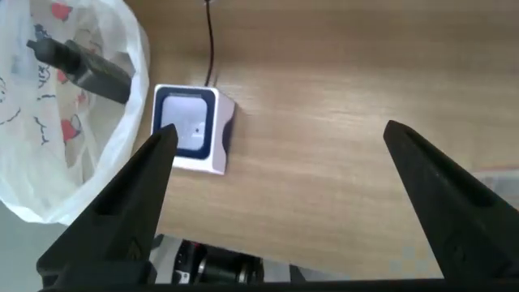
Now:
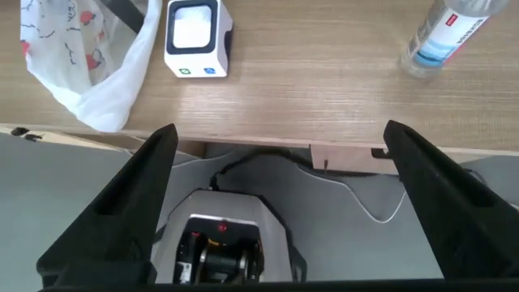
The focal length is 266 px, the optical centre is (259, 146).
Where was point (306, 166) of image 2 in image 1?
hidden
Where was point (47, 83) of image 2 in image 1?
[1, 200]
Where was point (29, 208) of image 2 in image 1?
hidden
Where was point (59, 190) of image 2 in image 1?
hidden
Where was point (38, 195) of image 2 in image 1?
hidden
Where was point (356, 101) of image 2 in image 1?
[380, 230]
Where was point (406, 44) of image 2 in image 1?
hidden
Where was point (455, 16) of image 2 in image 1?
out of view
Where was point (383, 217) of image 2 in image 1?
hidden
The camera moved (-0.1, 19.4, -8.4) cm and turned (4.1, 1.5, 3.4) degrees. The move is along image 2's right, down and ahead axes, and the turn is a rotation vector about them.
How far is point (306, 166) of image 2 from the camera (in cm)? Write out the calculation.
Same point in image 1: hidden, so can't triangulate
Depth ≈ 113.8 cm
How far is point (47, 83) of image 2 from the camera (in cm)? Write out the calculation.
Same point in image 1: (1, 200)
Lens distortion: small
Without the rotation = (1, 200) rotated by (-4.1, -1.5, -3.4) degrees = (-14, 238)
Shift in y = 238 - 83 = 155 px
Pixels from centre = 238 - 146 = 92 px
Depth = (focal length · move down - pixels from centre · move ahead) / shift = (266 · 19.4 - 92 · (-8.4)) / 155 = (5160.4 - (-772.8)) / 155 = 5933.2 / 155 = 38.3 cm
